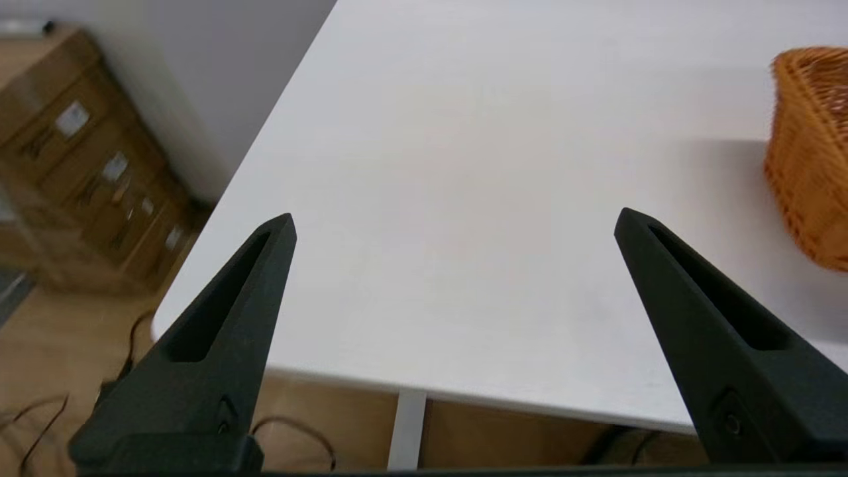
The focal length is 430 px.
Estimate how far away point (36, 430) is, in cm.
94.2
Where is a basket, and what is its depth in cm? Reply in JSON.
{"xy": [811, 152], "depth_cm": 30.4}
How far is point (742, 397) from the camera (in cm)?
7.4
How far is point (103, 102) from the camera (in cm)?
89.5
